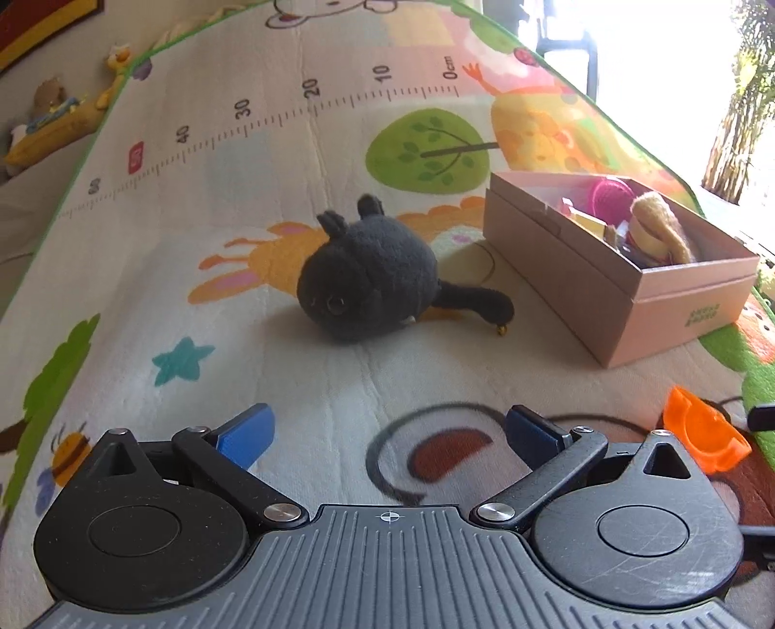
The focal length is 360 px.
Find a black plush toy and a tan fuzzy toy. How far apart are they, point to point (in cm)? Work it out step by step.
Black plush toy: at (372, 278), depth ≈ 19.2 cm
Tan fuzzy toy: at (655, 226), depth ≈ 25.2 cm
Gap in the image plane ≈ 25.3 cm
Depth gap = 25.2 - 19.2 = 6.0 cm
Distance = √(gap in the image plane² + depth gap²) = √(25.3² + 6.0²) = 26.0 cm
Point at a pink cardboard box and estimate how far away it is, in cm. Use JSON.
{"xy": [628, 313], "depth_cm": 16.9}
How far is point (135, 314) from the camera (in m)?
0.260
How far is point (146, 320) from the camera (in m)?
0.248
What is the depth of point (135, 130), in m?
0.434
